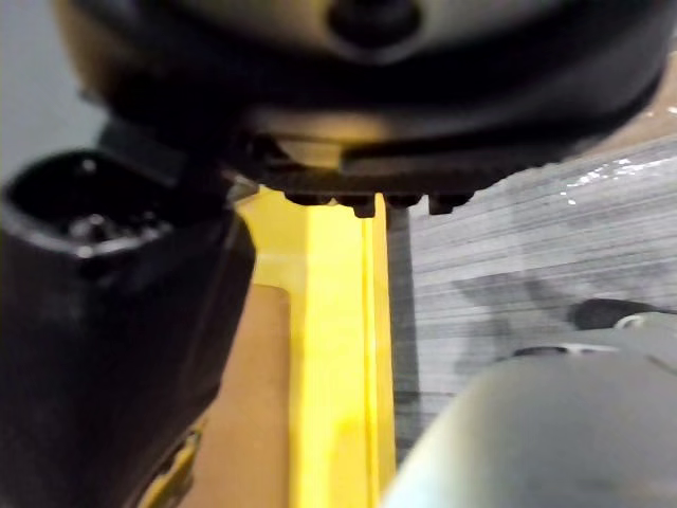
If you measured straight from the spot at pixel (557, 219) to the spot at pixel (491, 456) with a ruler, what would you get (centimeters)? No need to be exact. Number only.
60

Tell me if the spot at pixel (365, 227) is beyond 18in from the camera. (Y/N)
Y

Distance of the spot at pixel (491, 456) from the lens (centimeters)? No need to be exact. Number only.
12

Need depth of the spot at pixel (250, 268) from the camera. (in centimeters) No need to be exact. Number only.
8

